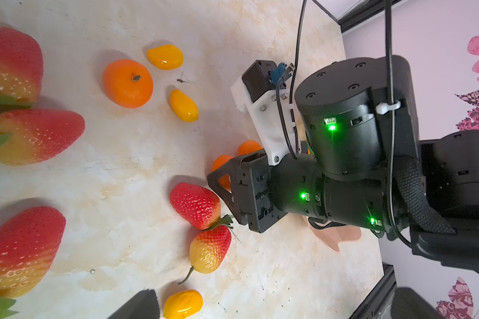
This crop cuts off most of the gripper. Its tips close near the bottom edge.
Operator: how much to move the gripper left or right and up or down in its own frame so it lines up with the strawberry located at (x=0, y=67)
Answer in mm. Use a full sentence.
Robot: The alignment correction needed for the strawberry located at (x=0, y=67) in the gripper's frame is 178 mm to the left and 67 mm up.
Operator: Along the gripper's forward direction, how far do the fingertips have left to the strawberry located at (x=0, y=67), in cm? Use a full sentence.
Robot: Moving straight along its axis, the tool tip reaches the level of the strawberry located at (x=0, y=67) after 11.1 cm.
